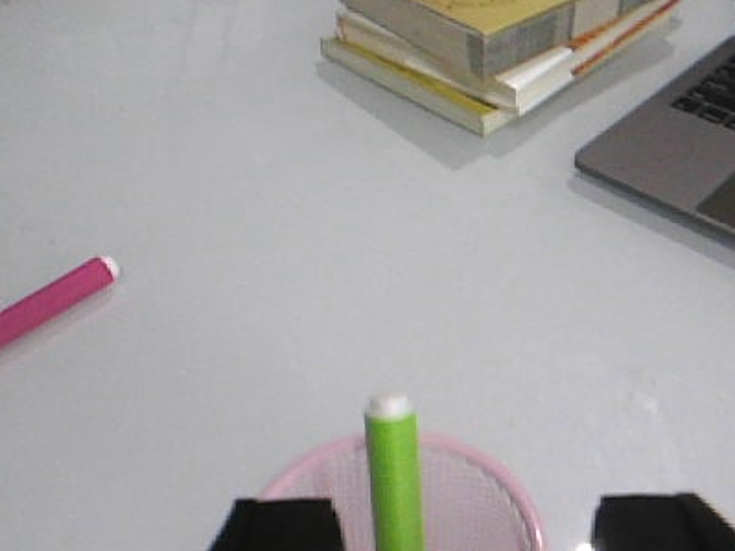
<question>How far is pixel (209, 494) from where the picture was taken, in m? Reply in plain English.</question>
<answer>0.39 meters from the camera.</answer>
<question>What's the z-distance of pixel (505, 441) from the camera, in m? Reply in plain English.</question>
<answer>0.40 meters or so.</answer>
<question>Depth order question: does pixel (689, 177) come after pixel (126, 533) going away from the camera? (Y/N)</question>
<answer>Y.</answer>
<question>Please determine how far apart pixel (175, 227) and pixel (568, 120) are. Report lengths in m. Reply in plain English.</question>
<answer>Close to 0.26 meters.</answer>
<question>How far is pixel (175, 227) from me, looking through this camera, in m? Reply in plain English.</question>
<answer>It's 0.52 meters away.</answer>
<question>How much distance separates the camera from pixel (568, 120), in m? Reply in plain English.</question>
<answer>Maybe 0.59 meters.</answer>
